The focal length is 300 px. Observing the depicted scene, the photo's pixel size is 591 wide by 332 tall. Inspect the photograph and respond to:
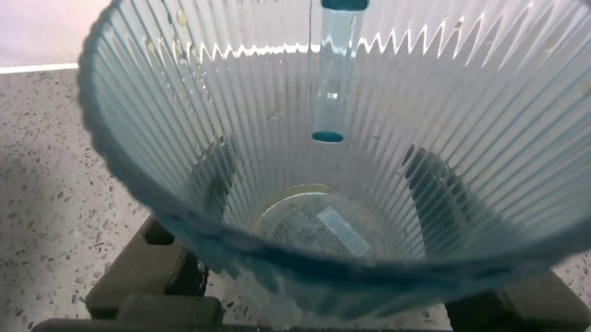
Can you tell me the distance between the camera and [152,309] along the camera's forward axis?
0.061 metres

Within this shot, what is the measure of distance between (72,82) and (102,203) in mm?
102

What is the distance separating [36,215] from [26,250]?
1.9cm

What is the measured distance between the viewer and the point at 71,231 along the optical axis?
5.93 inches

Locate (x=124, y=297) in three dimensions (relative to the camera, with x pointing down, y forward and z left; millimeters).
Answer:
(28, 64, 37)

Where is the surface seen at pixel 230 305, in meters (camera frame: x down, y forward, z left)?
(0.061, 0.133, 0.028)

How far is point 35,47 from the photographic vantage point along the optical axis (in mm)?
197

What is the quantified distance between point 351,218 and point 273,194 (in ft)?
0.137

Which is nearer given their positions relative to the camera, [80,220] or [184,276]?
[184,276]

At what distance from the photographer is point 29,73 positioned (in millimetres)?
207

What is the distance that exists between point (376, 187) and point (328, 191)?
0.025 meters

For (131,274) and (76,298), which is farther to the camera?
(76,298)

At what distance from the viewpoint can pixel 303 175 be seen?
161mm

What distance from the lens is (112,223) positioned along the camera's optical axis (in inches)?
6.00

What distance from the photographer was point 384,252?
0.143 m

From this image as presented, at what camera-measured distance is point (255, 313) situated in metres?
0.132

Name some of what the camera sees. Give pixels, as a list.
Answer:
- cup [185, 110]
